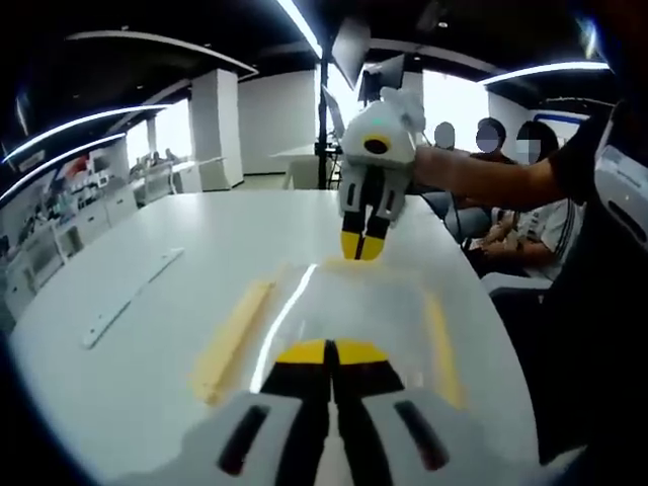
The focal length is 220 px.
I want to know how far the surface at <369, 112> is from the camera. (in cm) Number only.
17.4
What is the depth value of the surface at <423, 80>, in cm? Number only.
339.6
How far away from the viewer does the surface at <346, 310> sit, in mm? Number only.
256
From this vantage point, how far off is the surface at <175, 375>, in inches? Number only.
6.0
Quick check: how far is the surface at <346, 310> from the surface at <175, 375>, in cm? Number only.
22.4
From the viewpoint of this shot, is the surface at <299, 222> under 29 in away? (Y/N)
Y
